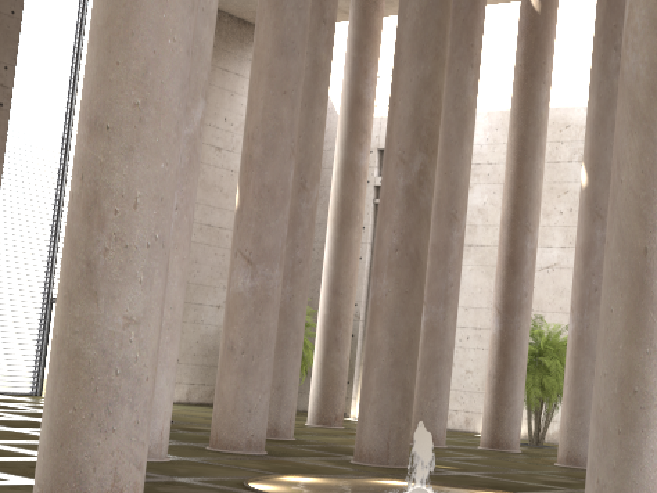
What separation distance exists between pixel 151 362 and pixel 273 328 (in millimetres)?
8723

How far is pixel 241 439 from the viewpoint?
17696 millimetres

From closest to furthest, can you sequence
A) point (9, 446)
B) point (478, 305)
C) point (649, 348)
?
point (649, 348)
point (9, 446)
point (478, 305)

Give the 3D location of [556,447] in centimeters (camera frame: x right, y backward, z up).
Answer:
(512, -2722, -453)

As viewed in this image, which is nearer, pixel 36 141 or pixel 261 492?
pixel 261 492

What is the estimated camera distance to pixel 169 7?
9437 mm

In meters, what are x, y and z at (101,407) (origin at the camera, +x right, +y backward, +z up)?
(-1.64, -9.08, -1.18)

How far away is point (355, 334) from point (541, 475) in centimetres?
1497

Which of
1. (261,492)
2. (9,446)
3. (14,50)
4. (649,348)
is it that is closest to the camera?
(649,348)

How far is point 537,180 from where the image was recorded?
2461 cm

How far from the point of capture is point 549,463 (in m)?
21.7

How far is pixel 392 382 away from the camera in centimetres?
1762

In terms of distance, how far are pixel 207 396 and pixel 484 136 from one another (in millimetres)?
10103

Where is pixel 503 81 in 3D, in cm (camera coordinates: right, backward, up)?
(449, -3130, 424)

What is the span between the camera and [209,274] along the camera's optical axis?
33.2 meters

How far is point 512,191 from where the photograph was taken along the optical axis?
24.6 meters

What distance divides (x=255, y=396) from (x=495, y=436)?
25.6 feet

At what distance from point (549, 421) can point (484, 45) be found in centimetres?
1031

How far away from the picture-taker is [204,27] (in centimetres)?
1584

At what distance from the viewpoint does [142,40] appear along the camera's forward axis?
9.35 metres

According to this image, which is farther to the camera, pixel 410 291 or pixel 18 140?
pixel 18 140

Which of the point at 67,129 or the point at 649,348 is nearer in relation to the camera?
the point at 649,348

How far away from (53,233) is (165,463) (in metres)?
15.4
